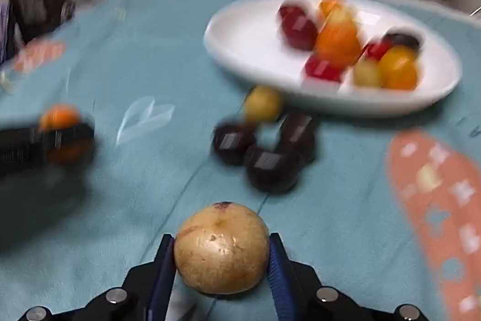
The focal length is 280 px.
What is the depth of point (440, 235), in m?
0.119
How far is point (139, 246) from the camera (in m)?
0.144
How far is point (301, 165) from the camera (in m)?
0.150
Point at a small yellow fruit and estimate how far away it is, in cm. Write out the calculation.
Location: (263, 103)
Edge pixels: (243, 104), (282, 104)
Span in pixels = 282 - 243 = 39 px
Real span ~ 2.8 cm
Depth = focal length * real span / span in pixels = 280 * 2.8 / 39 = 20.1 cm
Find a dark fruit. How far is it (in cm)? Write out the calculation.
Location: (232, 139)
Edge pixels: (227, 163), (238, 123)
Span in pixels = sqrt((238 - 227)**2 + (163 - 123)**2) = 41 px
Real span ~ 2.5 cm
Depth = focal length * real span / span in pixels = 280 * 2.5 / 41 = 17.1 cm
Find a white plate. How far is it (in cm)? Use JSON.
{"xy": [243, 37], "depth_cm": 28.3}
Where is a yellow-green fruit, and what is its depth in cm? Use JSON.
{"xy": [365, 74], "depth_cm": 18.7}
